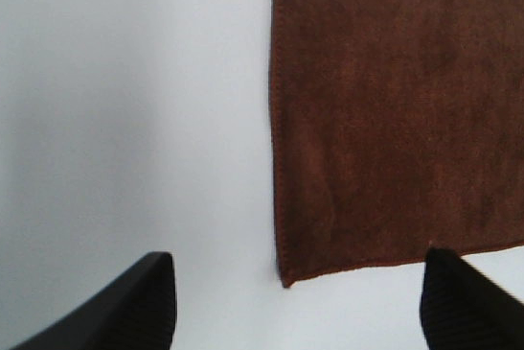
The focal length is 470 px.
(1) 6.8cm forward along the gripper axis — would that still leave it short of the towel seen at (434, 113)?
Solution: yes
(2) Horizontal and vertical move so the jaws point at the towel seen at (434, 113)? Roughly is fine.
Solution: right by 7cm and up by 1cm
